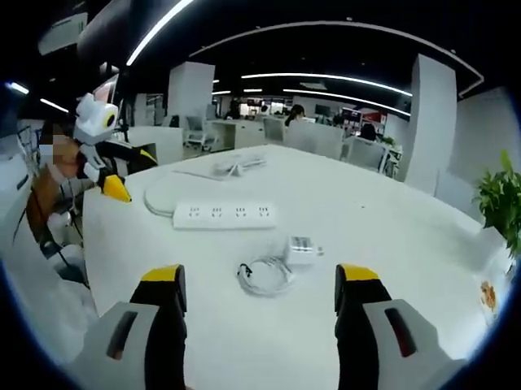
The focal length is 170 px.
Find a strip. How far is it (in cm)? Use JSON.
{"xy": [225, 215], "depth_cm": 32.3}
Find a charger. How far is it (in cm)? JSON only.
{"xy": [301, 249], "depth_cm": 24.0}
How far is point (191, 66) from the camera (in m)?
3.38
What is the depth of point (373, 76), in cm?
291.0
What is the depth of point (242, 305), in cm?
18.3
